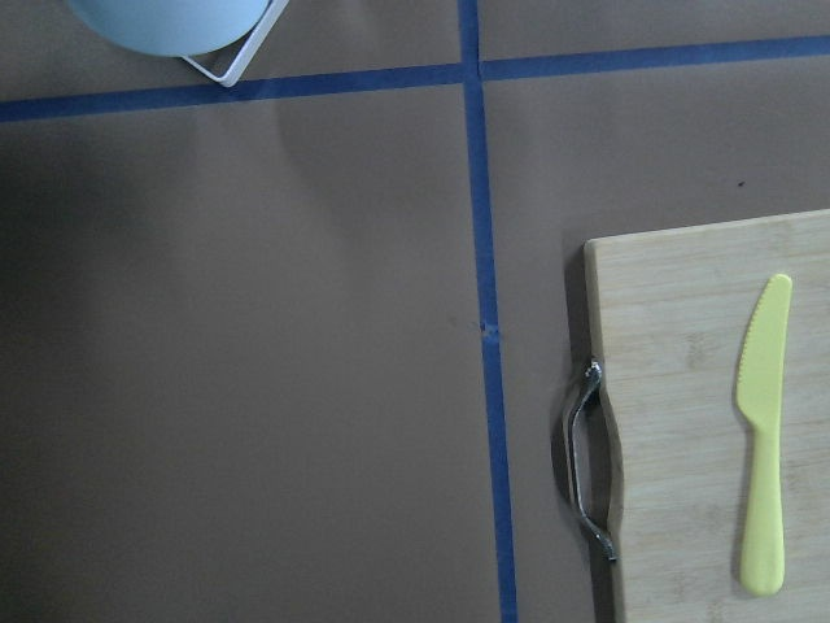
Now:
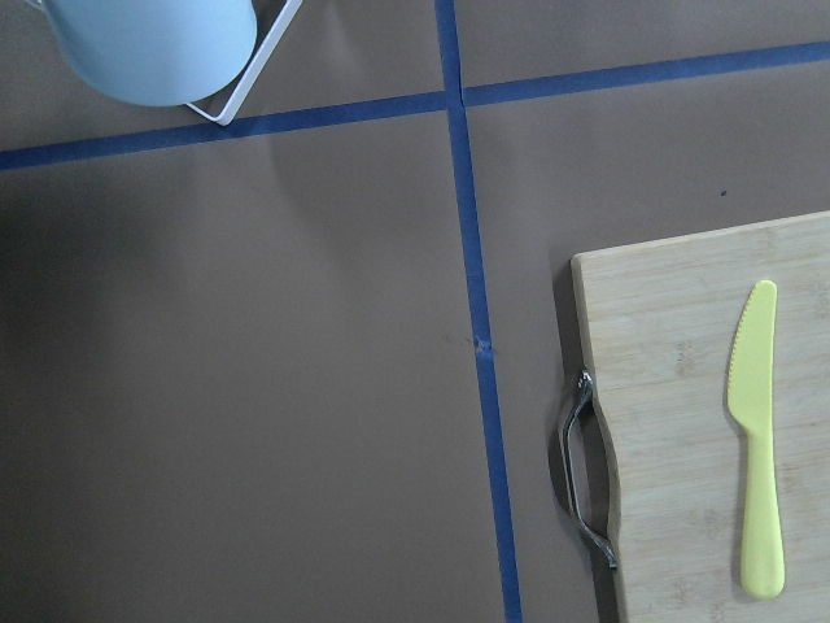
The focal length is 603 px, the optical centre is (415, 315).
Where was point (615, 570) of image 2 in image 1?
[614, 563]
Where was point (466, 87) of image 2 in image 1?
[483, 61]
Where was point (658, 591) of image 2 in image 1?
[656, 585]
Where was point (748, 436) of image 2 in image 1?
[756, 432]
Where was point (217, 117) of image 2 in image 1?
[221, 77]
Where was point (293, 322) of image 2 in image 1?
[294, 299]
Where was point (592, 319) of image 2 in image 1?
[603, 307]
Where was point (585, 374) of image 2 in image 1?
[594, 363]
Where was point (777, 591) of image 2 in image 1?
[776, 588]
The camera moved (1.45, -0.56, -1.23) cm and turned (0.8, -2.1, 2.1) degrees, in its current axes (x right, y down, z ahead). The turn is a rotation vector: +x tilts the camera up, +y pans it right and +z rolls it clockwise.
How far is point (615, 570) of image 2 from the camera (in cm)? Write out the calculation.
Match in image 1: (614, 563)
Lens distortion: small
With the camera's turn undone = (614, 563) rotated by (-0.8, 2.1, -2.1) degrees = (649, 568)
Disparity in x = 649 - 615 = 34 px
Pixels from centre = 649 - 415 = 234 px
Depth = (focal length * move right - pixels from centre * move ahead) / disparity = (603 * 1.45 - 234 * (-1.23)) / 34 = (874.35 - (-287.82)) / 34 = 1162.17 / 34 = 34.2 cm
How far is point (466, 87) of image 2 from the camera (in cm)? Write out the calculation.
Match in image 1: (483, 61)
Lens distortion: small
With the camera's turn undone = (483, 61) rotated by (-0.8, 2.1, -2.1) degrees = (496, 67)
Disparity in x = 496 - 466 = 30 px
Pixels from centre = 496 - 415 = 81 px
Depth = (focal length * move right - pixels from centre * move ahead) / disparity = (603 * 1.45 - 81 * (-1.23)) / 30 = (874.35 - (-99.63)) / 30 = 973.98 / 30 = 32.5 cm
